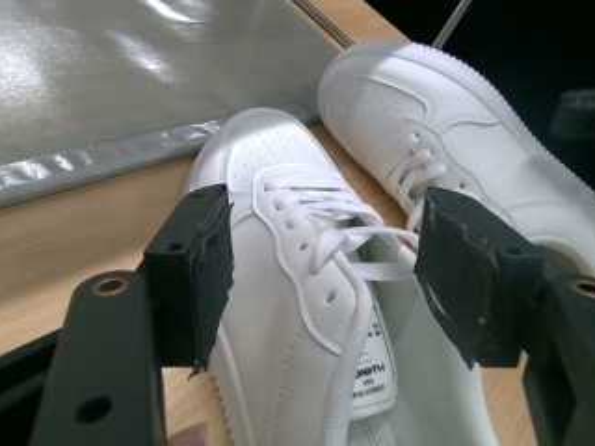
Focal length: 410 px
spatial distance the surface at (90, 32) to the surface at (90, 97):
8.3 centimetres
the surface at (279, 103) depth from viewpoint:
36.8 centimetres
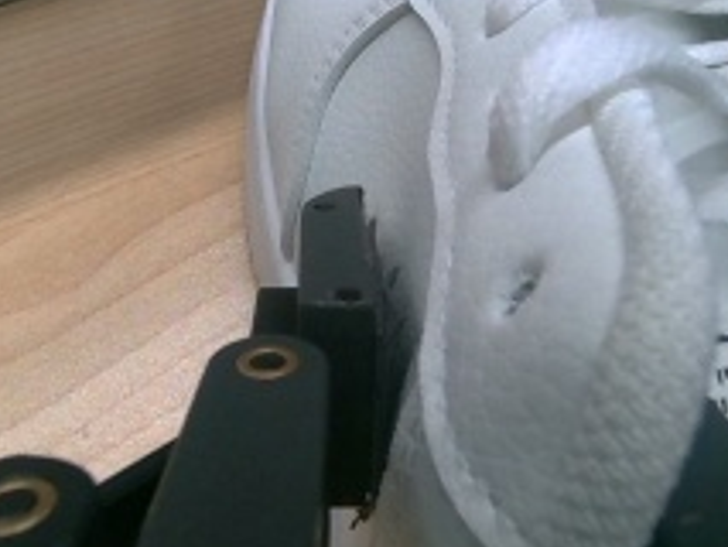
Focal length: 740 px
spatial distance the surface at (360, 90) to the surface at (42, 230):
8.7 centimetres
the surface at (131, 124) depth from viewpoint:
17.3 centimetres
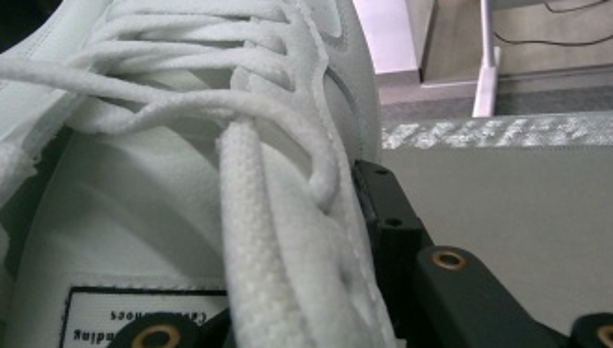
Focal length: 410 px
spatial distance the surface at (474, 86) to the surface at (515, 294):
156.4 centimetres
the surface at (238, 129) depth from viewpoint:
8.2 centimetres
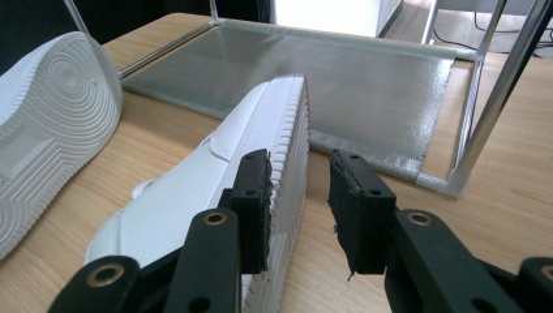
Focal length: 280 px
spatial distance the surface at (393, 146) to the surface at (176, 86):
30.5 centimetres
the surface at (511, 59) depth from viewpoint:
15.8 centimetres
